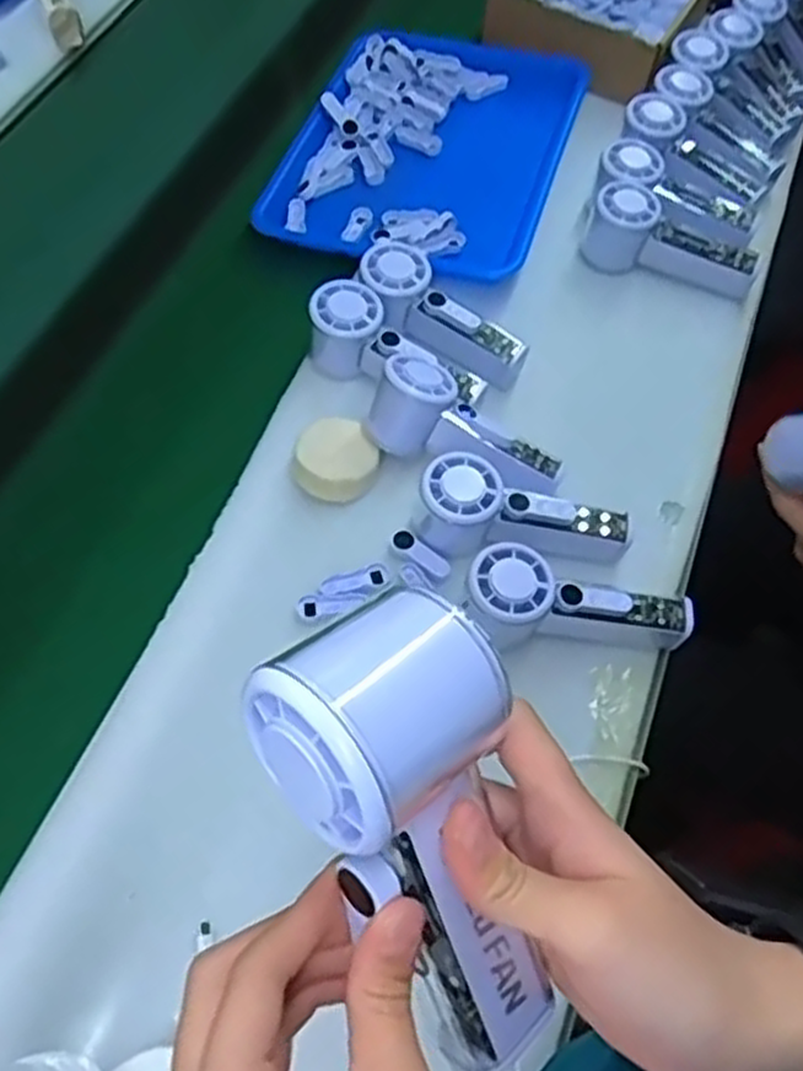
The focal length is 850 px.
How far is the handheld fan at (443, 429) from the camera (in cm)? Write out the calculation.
Endpoints: (370, 407), (560, 466)
True size ~ 14.8 cm
Apparent size = sqrt((560 - 370)**2 + (466 - 407)**2) = 199 px
Distance = focal length * true size / apparent size = 850 * 14.8 / 199 = 63.2 cm
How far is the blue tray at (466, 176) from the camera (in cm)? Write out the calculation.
Endpoints: (251, 222), (587, 69)
True size ~ 36.1 cm
Apparent size = sqrt((587 - 251)**2 + (222 - 69)**2) = 369 px
Distance = focal length * true size / apparent size = 850 * 36.1 / 369 = 83.2 cm
